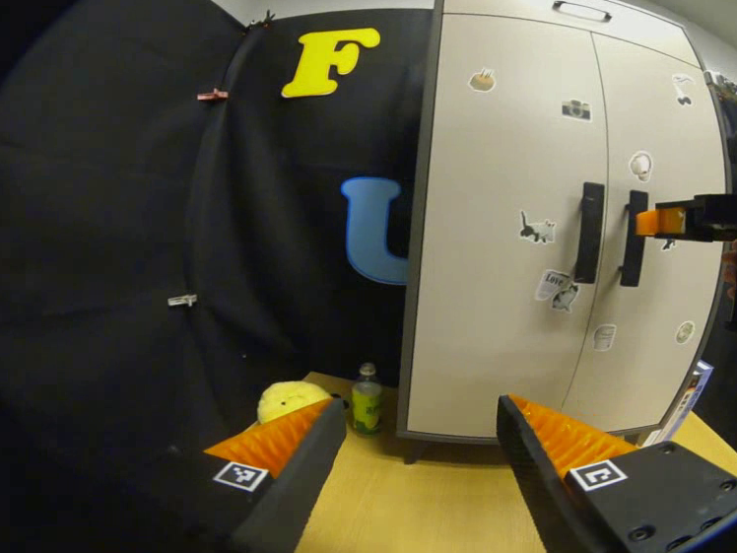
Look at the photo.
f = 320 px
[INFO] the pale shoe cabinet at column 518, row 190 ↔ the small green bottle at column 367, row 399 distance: 21.5 inches.
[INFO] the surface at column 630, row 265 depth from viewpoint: 11.8 inches.
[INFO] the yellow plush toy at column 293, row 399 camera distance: 24.7 inches.
